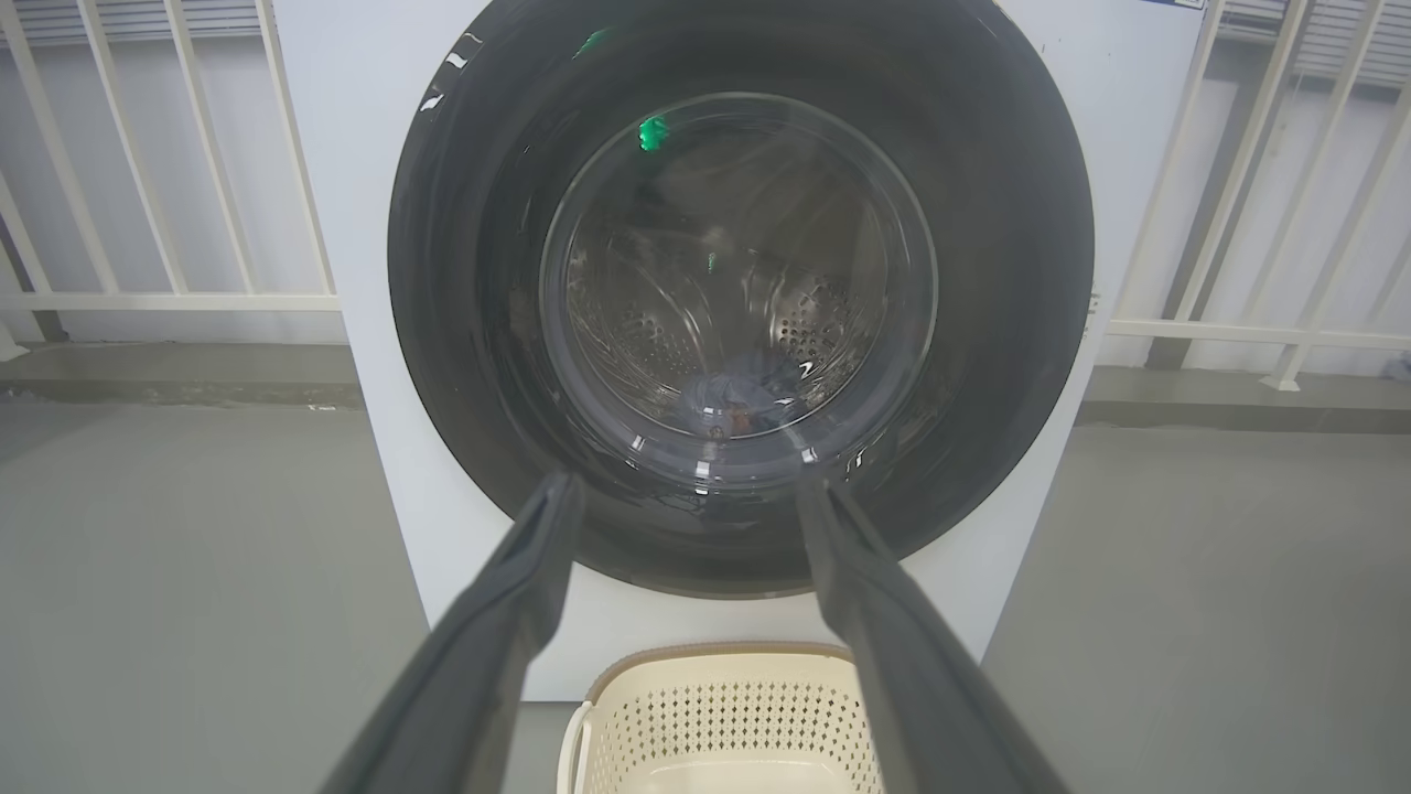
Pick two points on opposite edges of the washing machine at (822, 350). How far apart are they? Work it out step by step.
Real size ≈ 56.4 cm
Edges: (353, 350), (1095, 350)
Apparent size = 1095 − 353 = 742 px
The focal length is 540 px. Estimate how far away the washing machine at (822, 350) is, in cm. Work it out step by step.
Depth = focal length × real size ÷ apparent size = 540 × 56.4 ÷ 742 = 41.0 cm
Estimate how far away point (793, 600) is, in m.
0.502
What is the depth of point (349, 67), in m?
0.320
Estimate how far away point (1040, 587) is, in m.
0.752
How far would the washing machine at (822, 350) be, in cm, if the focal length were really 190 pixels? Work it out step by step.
Depth = focal length × real size ÷ apparent size = 190 × 56.4 ÷ 742 = 14.4 cm
